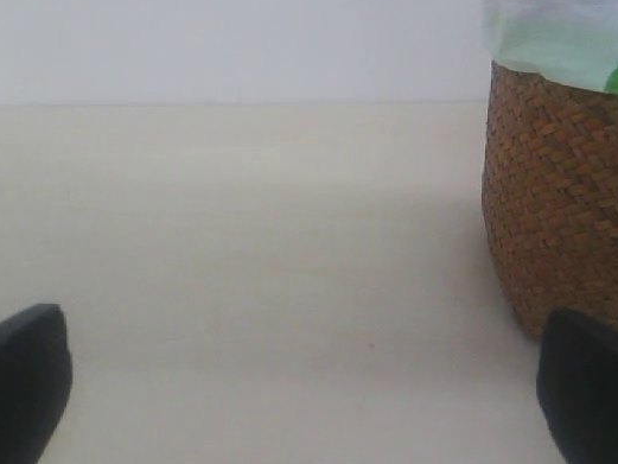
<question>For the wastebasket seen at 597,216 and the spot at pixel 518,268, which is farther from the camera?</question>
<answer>The spot at pixel 518,268</answer>
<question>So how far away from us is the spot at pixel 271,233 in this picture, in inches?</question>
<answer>Approximately 18.5 in</answer>
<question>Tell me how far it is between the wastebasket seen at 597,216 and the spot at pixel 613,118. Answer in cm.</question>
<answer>Approximately 5.2 cm</answer>
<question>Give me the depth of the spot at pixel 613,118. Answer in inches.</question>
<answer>Approximately 9.9 in</answer>
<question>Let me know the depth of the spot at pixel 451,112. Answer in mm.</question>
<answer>Approximately 647 mm</answer>
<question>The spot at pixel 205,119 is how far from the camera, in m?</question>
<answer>Approximately 0.662 m</answer>
